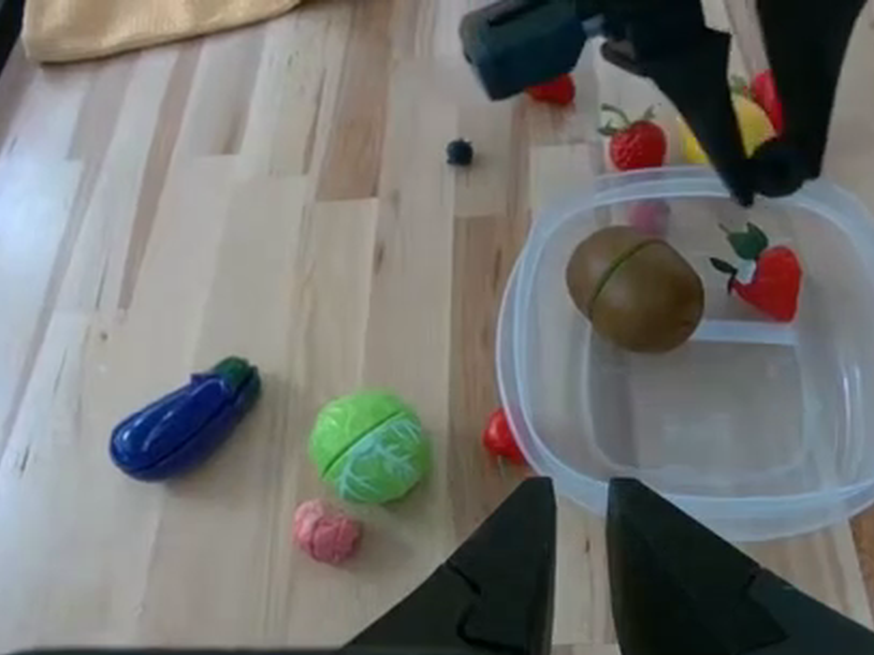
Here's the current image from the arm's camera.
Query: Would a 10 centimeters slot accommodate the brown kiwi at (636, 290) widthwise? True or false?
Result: True.
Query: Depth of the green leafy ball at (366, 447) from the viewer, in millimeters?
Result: Maybe 291 millimeters.
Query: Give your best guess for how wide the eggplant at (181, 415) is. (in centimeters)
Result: roughly 3.3 centimeters
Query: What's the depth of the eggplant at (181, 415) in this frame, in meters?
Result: Roughly 0.314 meters.
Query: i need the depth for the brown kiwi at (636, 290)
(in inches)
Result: I'd estimate 12.3 inches.
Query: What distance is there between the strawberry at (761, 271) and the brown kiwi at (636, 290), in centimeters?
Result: 6.7 centimeters or so.
